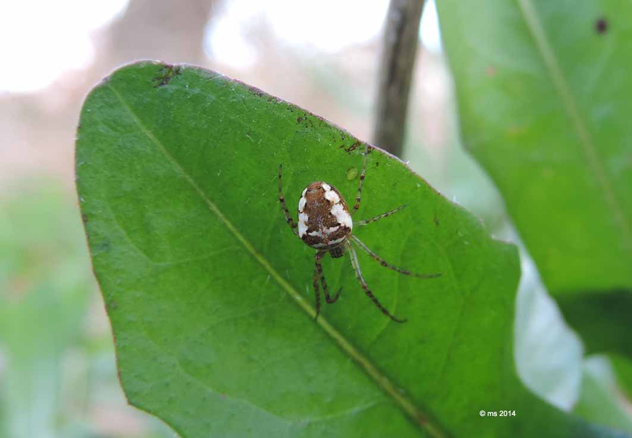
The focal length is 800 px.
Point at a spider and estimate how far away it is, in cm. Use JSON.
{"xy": [335, 233], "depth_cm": 6.0}
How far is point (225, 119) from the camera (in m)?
0.047
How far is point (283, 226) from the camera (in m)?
0.051
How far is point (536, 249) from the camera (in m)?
0.060
